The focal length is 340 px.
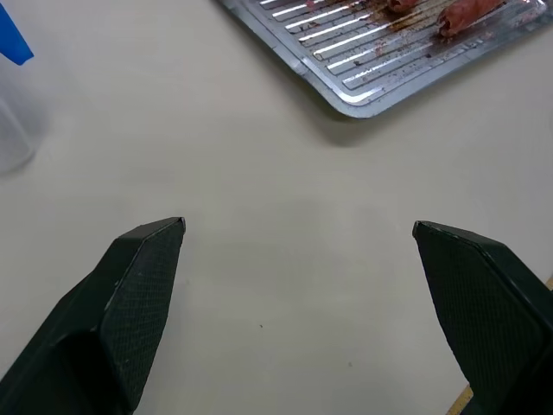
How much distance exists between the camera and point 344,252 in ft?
0.44

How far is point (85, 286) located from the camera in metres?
0.06

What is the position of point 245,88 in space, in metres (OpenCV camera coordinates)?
(-0.014, -0.062, 0.173)

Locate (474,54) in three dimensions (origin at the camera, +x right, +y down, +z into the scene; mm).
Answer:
(109, -84, 182)

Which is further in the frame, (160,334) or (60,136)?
(60,136)

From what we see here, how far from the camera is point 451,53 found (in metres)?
0.18

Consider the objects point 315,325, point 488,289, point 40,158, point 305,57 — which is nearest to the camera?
point 488,289

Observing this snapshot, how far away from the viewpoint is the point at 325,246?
0.14m

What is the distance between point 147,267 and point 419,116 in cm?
15.7

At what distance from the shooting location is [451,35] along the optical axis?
0.20m

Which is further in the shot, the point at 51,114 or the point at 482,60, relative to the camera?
the point at 482,60

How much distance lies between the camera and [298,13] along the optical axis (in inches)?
7.59

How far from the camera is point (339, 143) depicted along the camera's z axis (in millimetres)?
163

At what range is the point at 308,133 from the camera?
0.16 metres

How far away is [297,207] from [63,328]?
4.03 inches

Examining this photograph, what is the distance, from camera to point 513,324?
0.198 feet

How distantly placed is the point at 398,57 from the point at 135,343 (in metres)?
0.19

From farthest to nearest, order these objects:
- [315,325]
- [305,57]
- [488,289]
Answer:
1. [305,57]
2. [315,325]
3. [488,289]

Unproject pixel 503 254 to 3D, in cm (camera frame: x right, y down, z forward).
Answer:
(4.8, 0.9, 7.1)

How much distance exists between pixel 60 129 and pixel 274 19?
12.4 cm

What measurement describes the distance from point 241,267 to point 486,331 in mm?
83

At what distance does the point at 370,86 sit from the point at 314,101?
0.096ft

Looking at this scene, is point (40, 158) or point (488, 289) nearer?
point (488, 289)
